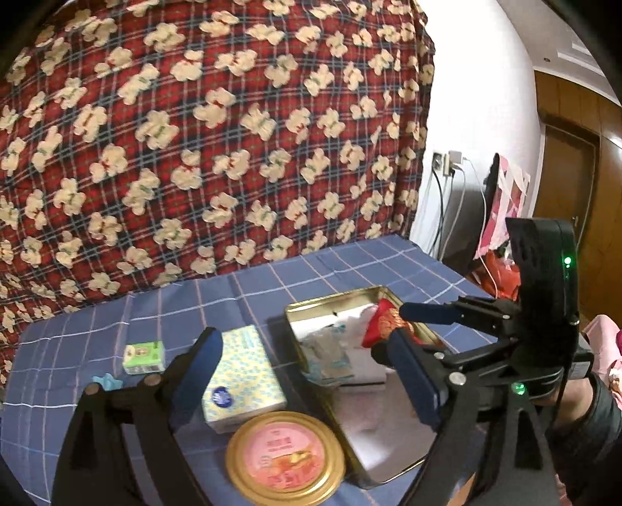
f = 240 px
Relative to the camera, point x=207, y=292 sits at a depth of 46 centimetres.
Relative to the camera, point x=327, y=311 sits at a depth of 41 centimetres.
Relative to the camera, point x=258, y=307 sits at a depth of 44 centimetres.
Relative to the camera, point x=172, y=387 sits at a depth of 7 centimetres.
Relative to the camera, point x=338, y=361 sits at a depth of 23 centimetres.
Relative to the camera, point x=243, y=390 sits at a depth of 23 centimetres.
